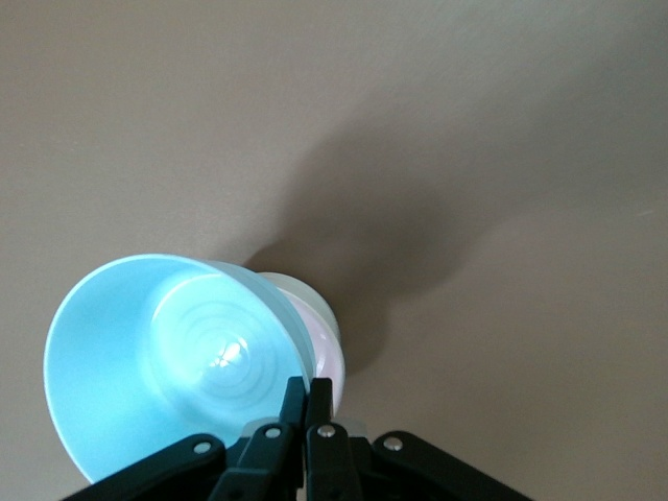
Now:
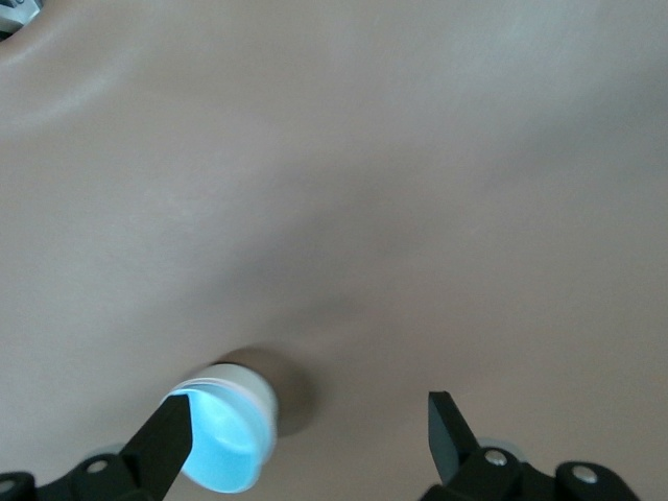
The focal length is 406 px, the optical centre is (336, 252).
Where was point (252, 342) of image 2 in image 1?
[272, 228]
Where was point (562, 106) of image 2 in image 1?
out of view
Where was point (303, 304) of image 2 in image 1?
[333, 139]
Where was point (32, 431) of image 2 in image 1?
[24, 445]
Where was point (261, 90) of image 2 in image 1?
out of view
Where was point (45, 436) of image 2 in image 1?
[41, 449]
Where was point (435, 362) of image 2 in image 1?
[576, 173]
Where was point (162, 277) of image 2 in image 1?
[116, 158]
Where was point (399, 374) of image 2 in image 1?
[516, 214]
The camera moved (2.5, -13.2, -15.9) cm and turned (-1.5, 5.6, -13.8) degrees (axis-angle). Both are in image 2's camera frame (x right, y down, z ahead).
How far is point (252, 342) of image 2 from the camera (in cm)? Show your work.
In image 1: (272, 228)
Lens distortion: small
Without the rotation = (272, 228) rotated by (1.5, -5.6, 13.8) degrees = (240, 197)
Parallax in y = 197 − 342 = -145 px
Pixels from centre = 197 − 252 = -55 px
Depth = (focal length × move down − pixels from centre × move ahead) / parallax = (406 × (-13.2) − (-55) × (-15.9)) / (-145) = (-5359.2 − 874.5) / (-145) = -6233.7 / (-145) = 43.0 cm
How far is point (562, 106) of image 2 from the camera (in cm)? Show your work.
In image 1: out of view, so can't triangulate
Depth by eye ≈ 31.6 cm
